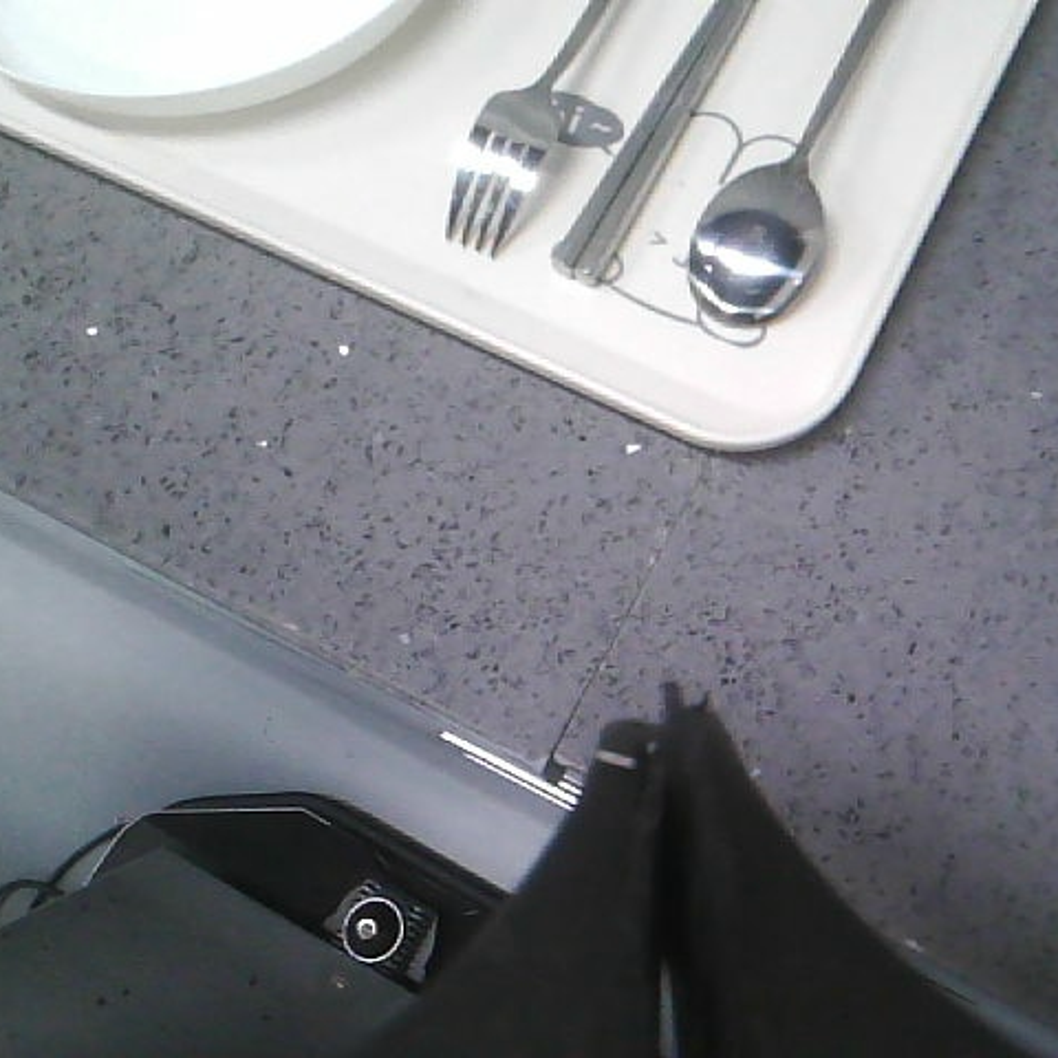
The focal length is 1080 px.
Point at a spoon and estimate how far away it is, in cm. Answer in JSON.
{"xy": [759, 236], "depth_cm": 31.1}
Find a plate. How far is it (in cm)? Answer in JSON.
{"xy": [122, 56], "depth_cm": 34.6}
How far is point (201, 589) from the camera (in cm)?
28.8
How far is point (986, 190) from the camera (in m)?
0.327
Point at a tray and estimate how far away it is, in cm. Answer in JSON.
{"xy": [333, 175], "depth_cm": 33.1}
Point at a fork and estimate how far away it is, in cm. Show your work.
Pixel: (514, 131)
Edge pixels: (489, 101), (559, 134)
Apparent span = sqrt((559 - 489)^2 + (134 - 101)^2) = 77 px
Real span ≈ 2.3 cm
Distance from the camera = focal length * real span / apparent span = 1080 * 2.3 / 77 = 32.3 cm
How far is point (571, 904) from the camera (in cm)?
7.8
